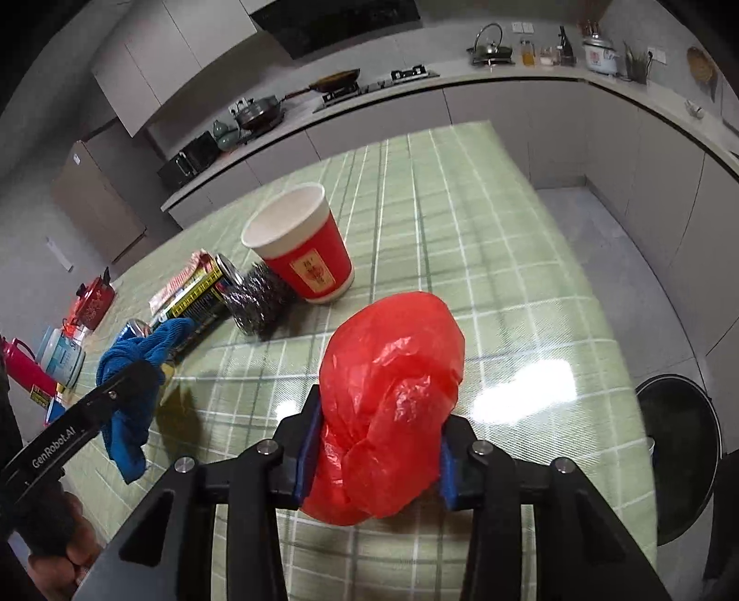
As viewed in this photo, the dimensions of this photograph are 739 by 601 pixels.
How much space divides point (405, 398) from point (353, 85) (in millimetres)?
1933

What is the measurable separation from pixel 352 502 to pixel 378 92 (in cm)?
163.1

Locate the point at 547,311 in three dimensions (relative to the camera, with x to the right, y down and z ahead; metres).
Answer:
(0.117, 0.006, 0.161)

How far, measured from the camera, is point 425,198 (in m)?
0.29

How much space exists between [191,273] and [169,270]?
0.27m

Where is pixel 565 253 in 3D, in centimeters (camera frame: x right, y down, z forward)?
(15.4, -4.0, 18.3)

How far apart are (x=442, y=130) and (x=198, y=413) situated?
51.7 centimetres

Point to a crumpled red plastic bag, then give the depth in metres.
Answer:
(393,384), 0.088 metres

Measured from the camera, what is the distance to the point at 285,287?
0.803ft

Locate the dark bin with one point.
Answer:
(678, 439)

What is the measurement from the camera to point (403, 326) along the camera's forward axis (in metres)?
0.10

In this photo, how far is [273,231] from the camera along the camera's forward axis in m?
0.20

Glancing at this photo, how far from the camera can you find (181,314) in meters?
0.25

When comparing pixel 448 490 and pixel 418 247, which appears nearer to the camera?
pixel 448 490

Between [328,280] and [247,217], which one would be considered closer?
[328,280]

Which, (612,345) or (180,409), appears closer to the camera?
(612,345)

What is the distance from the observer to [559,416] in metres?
0.12

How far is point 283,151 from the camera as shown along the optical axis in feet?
4.94

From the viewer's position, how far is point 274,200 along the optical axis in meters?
0.22
